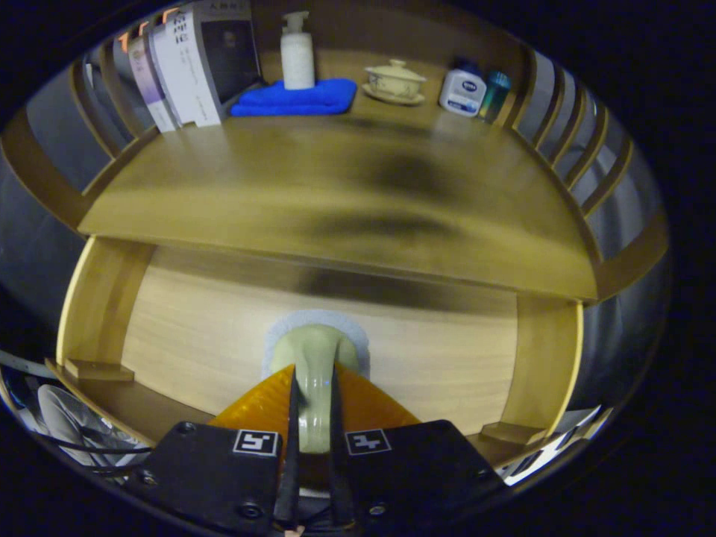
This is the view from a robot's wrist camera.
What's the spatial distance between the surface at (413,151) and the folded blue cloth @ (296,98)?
~15.1 centimetres.
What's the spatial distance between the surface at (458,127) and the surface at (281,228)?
~29.2 centimetres.
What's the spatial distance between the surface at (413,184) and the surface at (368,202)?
~4.7 centimetres.
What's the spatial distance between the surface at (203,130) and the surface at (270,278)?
~22.9 centimetres.
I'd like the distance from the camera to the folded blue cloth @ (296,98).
~20.7 centimetres.
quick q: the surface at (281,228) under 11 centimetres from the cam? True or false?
False.
